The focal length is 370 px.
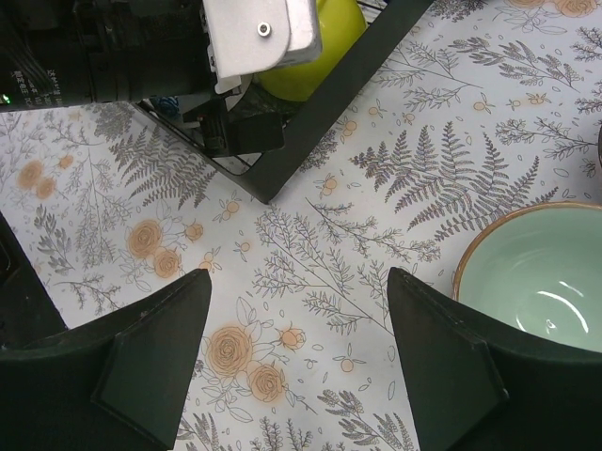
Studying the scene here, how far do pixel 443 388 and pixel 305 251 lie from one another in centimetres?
22.1

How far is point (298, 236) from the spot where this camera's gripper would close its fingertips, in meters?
0.17

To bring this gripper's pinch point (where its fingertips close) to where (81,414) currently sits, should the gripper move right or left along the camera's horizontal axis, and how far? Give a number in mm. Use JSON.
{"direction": "left", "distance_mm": 37}

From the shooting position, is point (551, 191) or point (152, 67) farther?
point (551, 191)

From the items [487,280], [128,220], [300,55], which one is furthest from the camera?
[128,220]

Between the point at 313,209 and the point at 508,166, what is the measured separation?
0.16 m

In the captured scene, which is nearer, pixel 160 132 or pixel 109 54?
pixel 109 54

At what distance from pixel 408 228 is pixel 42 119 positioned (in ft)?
1.60

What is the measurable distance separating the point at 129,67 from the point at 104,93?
0.065 ft

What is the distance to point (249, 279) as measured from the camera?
12.42 inches

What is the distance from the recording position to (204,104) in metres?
0.25

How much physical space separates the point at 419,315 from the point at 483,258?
5.06 inches

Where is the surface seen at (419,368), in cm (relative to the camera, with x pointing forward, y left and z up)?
(11.1, -3.5, -4.2)

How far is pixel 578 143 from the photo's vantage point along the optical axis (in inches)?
10.69

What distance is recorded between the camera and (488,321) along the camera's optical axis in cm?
9.0

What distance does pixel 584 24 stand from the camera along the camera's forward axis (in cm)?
30.1

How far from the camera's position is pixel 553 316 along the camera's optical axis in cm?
22.9

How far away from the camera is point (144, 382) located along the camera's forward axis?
89 mm

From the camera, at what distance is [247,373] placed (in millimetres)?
289

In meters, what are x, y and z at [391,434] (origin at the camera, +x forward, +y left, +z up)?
(0.246, -0.061, -0.138)

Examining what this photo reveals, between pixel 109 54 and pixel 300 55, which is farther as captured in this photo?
pixel 109 54

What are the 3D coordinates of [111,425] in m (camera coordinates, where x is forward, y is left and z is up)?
(0.074, 0.039, -0.040)

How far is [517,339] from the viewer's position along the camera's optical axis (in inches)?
3.04

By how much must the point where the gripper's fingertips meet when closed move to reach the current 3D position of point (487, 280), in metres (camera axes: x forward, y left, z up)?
(0.078, -0.116, -0.012)

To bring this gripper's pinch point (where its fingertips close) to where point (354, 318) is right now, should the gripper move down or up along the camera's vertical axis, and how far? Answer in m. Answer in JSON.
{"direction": "down", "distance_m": 0.048}

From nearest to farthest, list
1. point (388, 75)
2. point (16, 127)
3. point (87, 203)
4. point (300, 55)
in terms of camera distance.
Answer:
point (300, 55)
point (388, 75)
point (87, 203)
point (16, 127)
